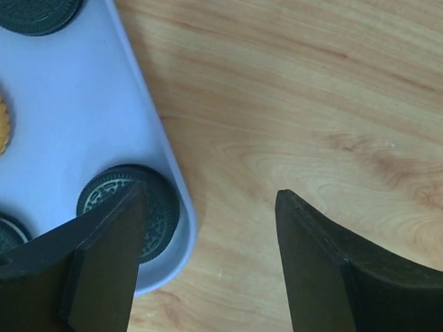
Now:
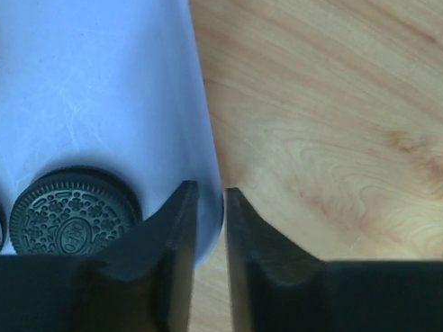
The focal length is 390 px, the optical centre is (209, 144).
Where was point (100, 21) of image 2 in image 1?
[82, 85]
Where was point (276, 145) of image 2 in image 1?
[234, 159]
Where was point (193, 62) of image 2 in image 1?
[153, 104]
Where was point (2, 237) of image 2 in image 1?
hidden
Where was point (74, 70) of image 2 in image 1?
[69, 123]
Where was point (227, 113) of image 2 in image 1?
[189, 139]
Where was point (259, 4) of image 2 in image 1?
[196, 53]
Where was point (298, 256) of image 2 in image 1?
on the gripper
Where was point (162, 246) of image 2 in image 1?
on the gripper
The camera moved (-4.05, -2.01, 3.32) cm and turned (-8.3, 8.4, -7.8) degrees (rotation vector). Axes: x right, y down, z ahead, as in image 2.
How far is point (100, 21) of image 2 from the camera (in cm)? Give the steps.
Same point in image 1: (82, 85)
Lens distortion: small
Without the rotation = (82, 85) rotated by (8.3, -8.4, 7.8) degrees = (23, -3)
Disparity in x = 23 - 100 = -77 px
Pixels from centre = 23 - 209 = -186 px
Depth = (focal length * move right - pixels from centre * move ahead) / disparity = (390 * (-4.05) - (-186) * 3.32) / (-77) = (-1579.5 - (-617.52)) / (-77) = -961.98 / (-77) = 12.5 cm
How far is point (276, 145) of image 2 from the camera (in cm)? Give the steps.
Same point in image 1: (234, 159)
Lens distortion: small
Without the rotation = (234, 159) rotated by (8.3, -8.4, 7.8) degrees = (178, 102)
Disparity in x = 178 - 276 = -98 px
Pixels from centre = 178 - 209 = -31 px
Depth = (focal length * move right - pixels from centre * move ahead) / disparity = (390 * (-4.05) - (-31) * 3.32) / (-98) = (-1579.5 - (-102.92)) / (-98) = -1476.58 / (-98) = 15.1 cm
